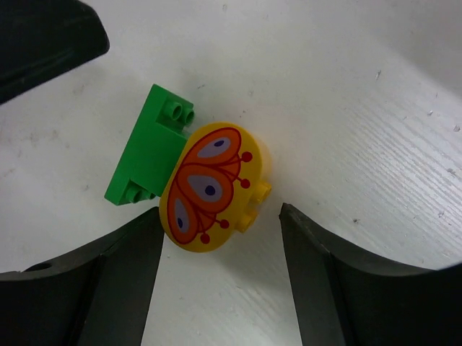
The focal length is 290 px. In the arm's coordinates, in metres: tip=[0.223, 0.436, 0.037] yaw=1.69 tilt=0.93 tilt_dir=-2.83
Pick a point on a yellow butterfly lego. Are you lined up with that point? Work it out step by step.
Yellow butterfly lego: at (209, 187)
Going straight down, the gripper lands at: (222, 211)
Error right in the image: about 0.001 m
Error up in the image: about 0.013 m
Image right, in the arm's axes = (cos(yaw), sin(yaw)) = (cos(1.69), sin(1.69)) = (-0.119, 0.993)
Image up, in the arm's axes = (-sin(yaw), cos(yaw)) = (-0.993, -0.119)
Move = error right * image right + error up * image up = 0.001 * (-0.119, 0.993) + 0.013 * (-0.993, -0.119) = (-0.013, -0.001) m
Goal = tip + move = (0.223, 0.436) + (-0.013, -0.001) = (0.210, 0.435) m
Distance to move = sqrt((-0.013)^2 + (-0.001)^2) = 0.013 m
Lined up (within 0.02 m)? 0.013 < 0.02, so yes
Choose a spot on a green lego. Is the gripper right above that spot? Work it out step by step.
Green lego: at (148, 155)
Going straight down, the gripper lands at: (222, 211)
Error right in the image: about -0.031 m
Error up in the image: about 0.030 m
Image right, in the arm's axes = (cos(yaw), sin(yaw)) = (cos(1.69), sin(1.69)) = (-0.119, 0.993)
Image up, in the arm's axes = (-sin(yaw), cos(yaw)) = (-0.993, -0.119)
Move = error right * image right + error up * image up = -0.031 * (-0.119, 0.993) + 0.030 * (-0.993, -0.119) = (-0.026, -0.034) m
Goal = tip + move = (0.223, 0.436) + (-0.026, -0.034) = (0.197, 0.402) m
Distance to move = sqrt((-0.026)^2 + (-0.034)^2) = 0.043 m
Lined up (within 0.02 m)? 0.043 >= 0.02, so no
